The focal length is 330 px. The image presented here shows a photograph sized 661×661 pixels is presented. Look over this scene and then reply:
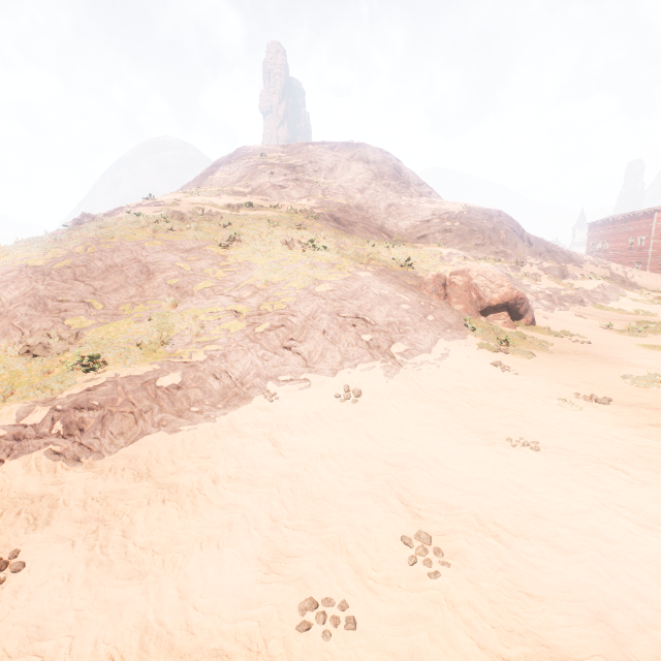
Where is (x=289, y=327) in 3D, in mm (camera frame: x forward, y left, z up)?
(10164, 1255, 79)

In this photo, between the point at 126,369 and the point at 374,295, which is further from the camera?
the point at 374,295

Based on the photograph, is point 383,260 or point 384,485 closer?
point 384,485

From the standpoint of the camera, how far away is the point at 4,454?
5832mm

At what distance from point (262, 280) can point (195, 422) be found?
5748 mm

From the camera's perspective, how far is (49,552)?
4.22 m

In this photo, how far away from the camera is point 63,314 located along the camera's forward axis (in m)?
9.48

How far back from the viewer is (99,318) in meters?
9.63

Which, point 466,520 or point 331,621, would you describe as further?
point 466,520

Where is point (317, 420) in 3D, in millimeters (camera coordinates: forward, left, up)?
(7562, 295, -2068)

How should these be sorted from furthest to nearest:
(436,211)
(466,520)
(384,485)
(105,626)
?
(436,211) → (384,485) → (466,520) → (105,626)

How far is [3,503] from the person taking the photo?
5.03m

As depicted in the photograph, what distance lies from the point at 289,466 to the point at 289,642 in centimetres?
293

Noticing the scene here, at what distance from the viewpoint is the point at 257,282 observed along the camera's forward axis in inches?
478

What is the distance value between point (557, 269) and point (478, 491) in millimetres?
30930

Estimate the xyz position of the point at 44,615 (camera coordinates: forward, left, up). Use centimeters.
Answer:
(350, 303, -302)

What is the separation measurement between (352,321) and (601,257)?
7443cm

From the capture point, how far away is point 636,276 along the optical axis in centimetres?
4100

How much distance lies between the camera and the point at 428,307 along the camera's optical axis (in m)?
13.8

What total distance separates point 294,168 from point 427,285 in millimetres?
34396

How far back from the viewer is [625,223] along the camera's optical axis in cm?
5744

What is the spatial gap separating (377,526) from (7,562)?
4.65 meters

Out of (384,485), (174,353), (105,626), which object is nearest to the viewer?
(105,626)
